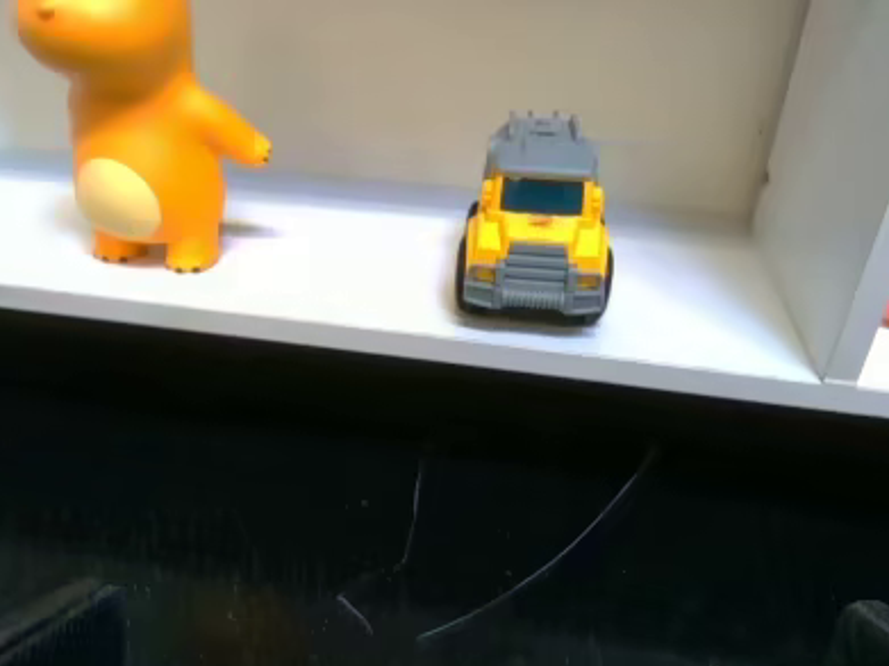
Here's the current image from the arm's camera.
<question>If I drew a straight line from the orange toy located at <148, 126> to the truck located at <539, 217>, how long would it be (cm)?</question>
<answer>Roughly 16.8 centimetres in a straight line.</answer>
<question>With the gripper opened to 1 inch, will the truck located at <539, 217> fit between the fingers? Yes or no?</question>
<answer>No</answer>
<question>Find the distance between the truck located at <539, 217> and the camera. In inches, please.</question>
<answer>I'd say 11.4 inches.</answer>
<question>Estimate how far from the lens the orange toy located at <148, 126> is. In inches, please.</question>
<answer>12.1 inches or so.</answer>
